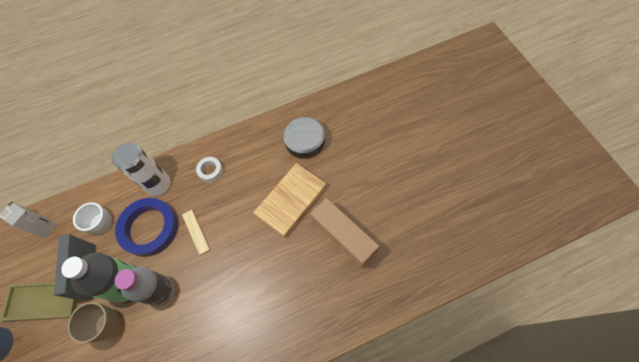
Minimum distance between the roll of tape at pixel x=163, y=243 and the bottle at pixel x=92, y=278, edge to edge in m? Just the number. 0.020
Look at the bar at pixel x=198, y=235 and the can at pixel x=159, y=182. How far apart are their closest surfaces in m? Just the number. 0.065
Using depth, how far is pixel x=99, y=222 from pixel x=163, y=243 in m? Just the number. 0.126
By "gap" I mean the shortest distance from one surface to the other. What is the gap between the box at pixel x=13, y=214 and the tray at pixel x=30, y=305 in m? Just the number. 0.087
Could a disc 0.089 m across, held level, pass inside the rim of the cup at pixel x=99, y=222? No.
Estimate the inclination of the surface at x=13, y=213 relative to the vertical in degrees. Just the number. 90
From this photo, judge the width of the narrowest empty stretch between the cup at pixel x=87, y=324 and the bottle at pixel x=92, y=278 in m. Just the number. 0.008
